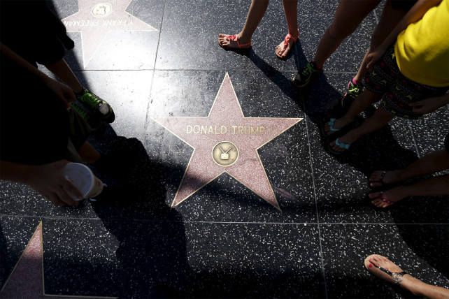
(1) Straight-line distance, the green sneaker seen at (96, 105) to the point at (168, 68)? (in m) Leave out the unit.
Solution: 0.51
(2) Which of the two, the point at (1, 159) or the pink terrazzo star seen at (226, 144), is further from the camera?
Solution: pink terrazzo star seen at (226, 144)
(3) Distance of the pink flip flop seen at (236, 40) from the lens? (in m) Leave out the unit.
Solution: 1.91
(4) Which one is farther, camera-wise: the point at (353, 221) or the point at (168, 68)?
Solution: point at (168, 68)
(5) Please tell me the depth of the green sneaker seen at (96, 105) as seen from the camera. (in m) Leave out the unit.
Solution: 1.65
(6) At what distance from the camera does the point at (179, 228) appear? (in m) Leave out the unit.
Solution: 1.46
